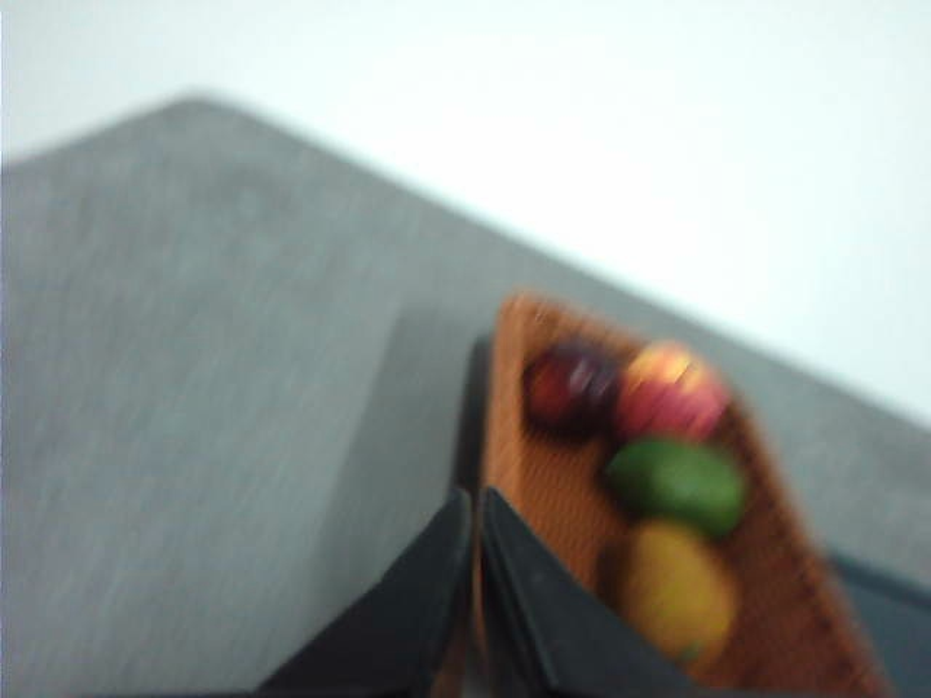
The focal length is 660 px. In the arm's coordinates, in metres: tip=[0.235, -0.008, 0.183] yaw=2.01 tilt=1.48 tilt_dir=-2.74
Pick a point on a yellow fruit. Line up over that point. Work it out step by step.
Yellow fruit: at (677, 595)
Going straight down, the gripper lands: below the image
Gap right in the image ≈ 0.140 m
Gap up in the image ≈ 0.120 m
Image right, in the arm's axes = (cos(yaw), sin(yaw)) = (cos(2.01), sin(2.01)) = (-0.425, 0.905)
Image up, in the arm's axes = (-sin(yaw), cos(yaw)) = (-0.905, -0.425)
Move = gap right · image right + gap up · image up = 0.140 · (-0.425, 0.905) + 0.120 · (-0.905, -0.425) = (-0.168, 0.076) m
Target = tip + move = (0.235, -0.008) + (-0.168, 0.076) = (0.067, 0.068) m
Length of the move = √((-0.168)² + 0.076²) = 0.184 m
Lined up before the move (within 0.02 m)? 0.184 ≥ 0.02, so no
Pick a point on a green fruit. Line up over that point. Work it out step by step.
Green fruit: at (666, 479)
Going straight down, the gripper lands: below the image
Gap right in the image ≈ 0.156 m
Gap up in the image ≈ 0.202 m
Image right, in the arm's axes = (cos(yaw), sin(yaw)) = (cos(2.01), sin(2.01)) = (-0.425, 0.905)
Image up, in the arm's axes = (-sin(yaw), cos(yaw)) = (-0.905, -0.425)
Move = gap right · image right + gap up · image up = 0.156 · (-0.425, 0.905) + 0.202 · (-0.905, -0.425) = (-0.249, 0.055) m
Target = tip + move = (0.235, -0.008) + (-0.249, 0.055) = (-0.014, 0.047) m
Length of the move = √((-0.249)² + 0.055²) = 0.255 m
Lined up before the move (within 0.02 m)? 0.255 ≥ 0.02, so no
